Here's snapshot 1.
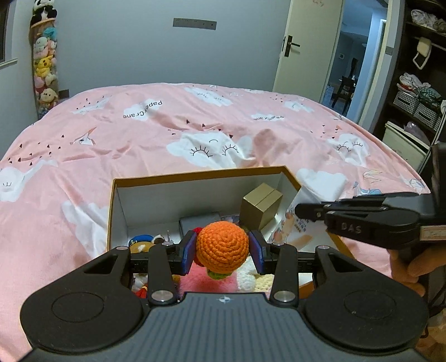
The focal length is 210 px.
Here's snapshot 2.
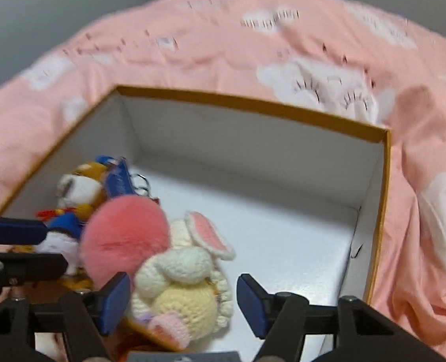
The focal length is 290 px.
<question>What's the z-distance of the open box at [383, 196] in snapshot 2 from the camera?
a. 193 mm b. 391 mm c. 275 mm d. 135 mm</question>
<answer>a.</answer>
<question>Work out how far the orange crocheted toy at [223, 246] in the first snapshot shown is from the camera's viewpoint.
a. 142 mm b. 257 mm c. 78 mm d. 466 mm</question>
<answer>a.</answer>
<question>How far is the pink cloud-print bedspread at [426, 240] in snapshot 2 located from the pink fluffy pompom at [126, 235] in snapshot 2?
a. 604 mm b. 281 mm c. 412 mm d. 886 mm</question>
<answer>b.</answer>
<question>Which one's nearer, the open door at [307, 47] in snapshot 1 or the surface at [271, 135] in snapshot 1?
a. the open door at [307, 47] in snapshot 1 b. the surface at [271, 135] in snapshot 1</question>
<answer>b.</answer>
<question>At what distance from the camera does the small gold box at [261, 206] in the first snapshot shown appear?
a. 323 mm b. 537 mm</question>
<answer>a.</answer>
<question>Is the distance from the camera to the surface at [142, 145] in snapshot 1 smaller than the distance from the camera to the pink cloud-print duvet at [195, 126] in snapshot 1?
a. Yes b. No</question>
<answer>a.</answer>
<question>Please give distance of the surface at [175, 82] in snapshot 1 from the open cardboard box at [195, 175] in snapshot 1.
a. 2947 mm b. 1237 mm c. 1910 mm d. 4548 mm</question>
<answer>c.</answer>
